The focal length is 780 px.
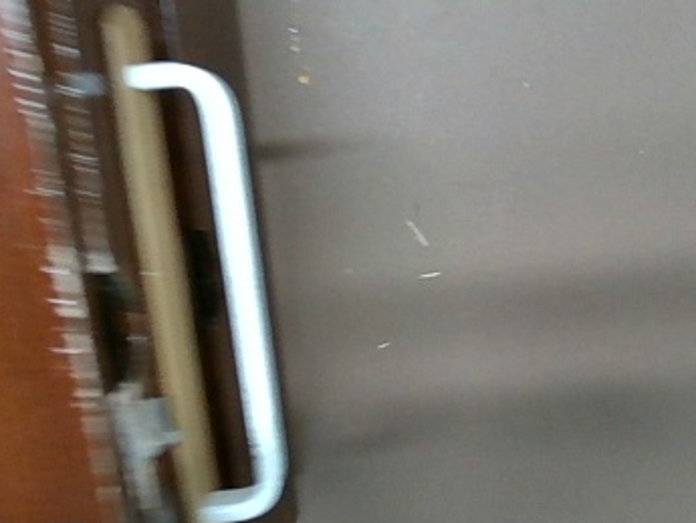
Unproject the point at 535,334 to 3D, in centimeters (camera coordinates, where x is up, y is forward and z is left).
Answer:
(-3.9, 42.4, -10.2)

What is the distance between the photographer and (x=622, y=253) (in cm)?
40.9

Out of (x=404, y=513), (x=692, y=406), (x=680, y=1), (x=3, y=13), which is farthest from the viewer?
(x=404, y=513)

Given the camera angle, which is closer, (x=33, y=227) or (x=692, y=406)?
(x=33, y=227)

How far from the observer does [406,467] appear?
449 millimetres

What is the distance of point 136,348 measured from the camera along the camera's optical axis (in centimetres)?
24.5

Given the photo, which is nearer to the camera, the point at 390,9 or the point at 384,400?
the point at 390,9

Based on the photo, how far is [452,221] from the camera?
0.416 m

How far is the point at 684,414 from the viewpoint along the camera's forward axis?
1.390 ft

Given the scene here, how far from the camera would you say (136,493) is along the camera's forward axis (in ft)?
0.789

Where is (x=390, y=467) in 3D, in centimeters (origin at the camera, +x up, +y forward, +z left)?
(-11.8, 45.0, -2.5)

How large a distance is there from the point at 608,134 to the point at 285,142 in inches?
6.62

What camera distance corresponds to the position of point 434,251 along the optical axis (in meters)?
0.421

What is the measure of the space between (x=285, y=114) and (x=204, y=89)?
0.531 feet

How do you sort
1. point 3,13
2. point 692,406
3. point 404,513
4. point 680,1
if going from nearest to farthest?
1. point 3,13
2. point 680,1
3. point 692,406
4. point 404,513

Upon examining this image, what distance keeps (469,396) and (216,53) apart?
22.7 centimetres

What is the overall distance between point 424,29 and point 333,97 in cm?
5.8

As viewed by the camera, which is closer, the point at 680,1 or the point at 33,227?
the point at 33,227

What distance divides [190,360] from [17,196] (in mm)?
82

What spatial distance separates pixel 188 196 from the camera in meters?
0.280

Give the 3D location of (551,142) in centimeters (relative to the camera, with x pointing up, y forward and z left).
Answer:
(6.2, 40.2, -10.6)

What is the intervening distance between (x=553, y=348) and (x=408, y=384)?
0.082 metres

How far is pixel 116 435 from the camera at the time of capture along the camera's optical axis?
234 mm
